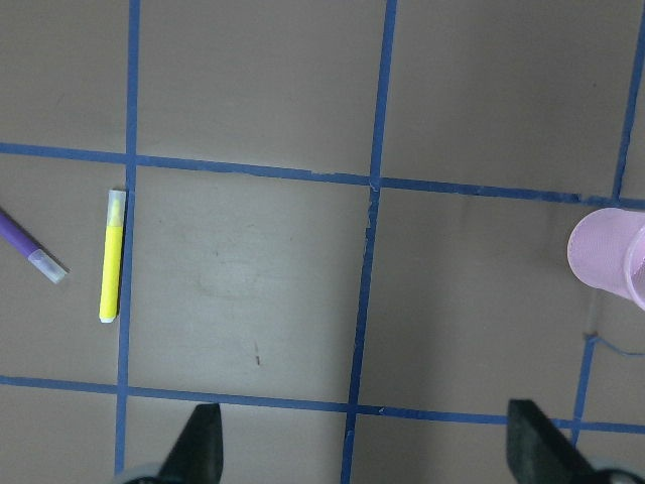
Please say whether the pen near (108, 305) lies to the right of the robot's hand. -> No.
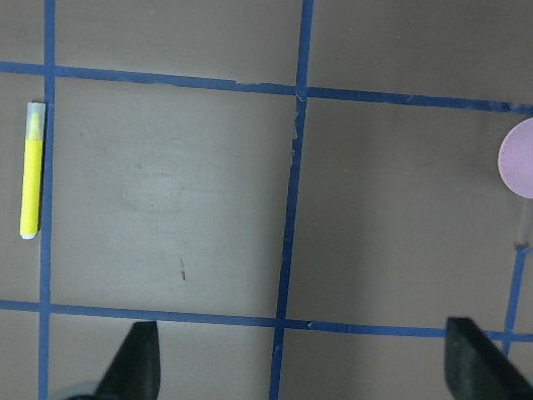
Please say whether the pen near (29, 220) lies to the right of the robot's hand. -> No.
